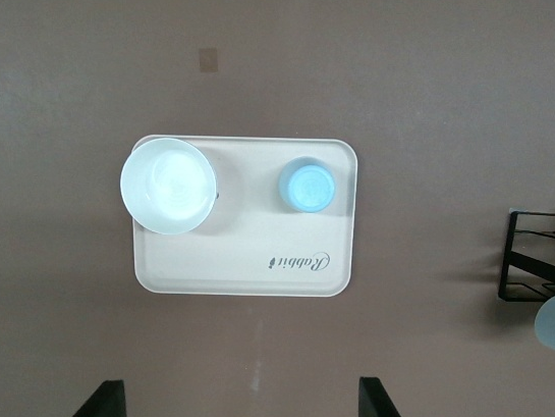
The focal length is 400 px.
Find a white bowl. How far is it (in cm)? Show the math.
Position in the image: (167, 175)
Opposite edges: (168, 138), (168, 233)
Span in pixels = 233 − 138 = 95 px
Real span ≈ 12.1 cm
Distance = focal length × real span ÷ span in pixels = 400 × 12.1 ÷ 95 = 50.9 cm
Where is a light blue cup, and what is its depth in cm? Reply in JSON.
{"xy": [308, 186], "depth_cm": 45.9}
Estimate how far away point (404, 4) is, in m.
0.505
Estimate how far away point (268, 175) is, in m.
0.544
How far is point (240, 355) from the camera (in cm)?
59.3
